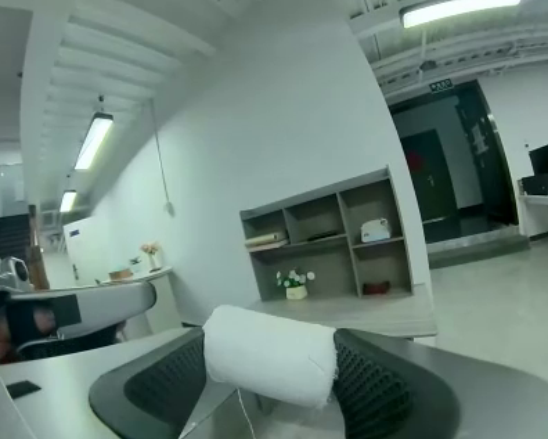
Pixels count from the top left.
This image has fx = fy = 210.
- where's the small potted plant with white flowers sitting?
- It's on the desk surface, in front of the grey cubby shelf.
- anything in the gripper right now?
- Yes, a white roll is held between the two dark ribbed fingers.
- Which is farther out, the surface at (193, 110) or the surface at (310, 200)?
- the surface at (193, 110)
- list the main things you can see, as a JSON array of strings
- ["gripper fingers", "white roll", "cubby shelf", "potted flowers", "desk", "ceiling lights", "doorway"]
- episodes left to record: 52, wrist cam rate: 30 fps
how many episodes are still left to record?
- 52 episodes
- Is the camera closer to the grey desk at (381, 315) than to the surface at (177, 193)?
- yes
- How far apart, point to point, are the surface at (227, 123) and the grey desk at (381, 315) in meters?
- 1.46 m
